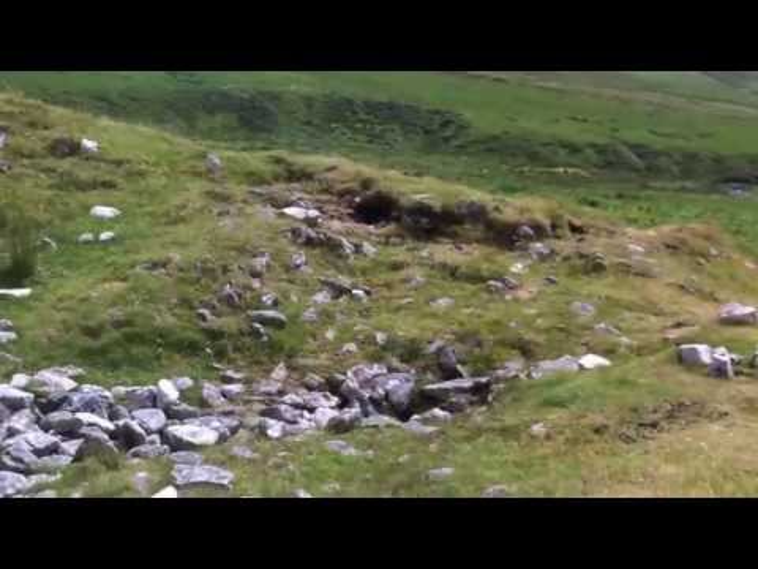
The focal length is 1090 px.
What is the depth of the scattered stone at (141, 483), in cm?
1255.5
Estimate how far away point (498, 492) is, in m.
12.262
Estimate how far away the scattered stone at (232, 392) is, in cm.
1673.4
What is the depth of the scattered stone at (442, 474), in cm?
1297.7
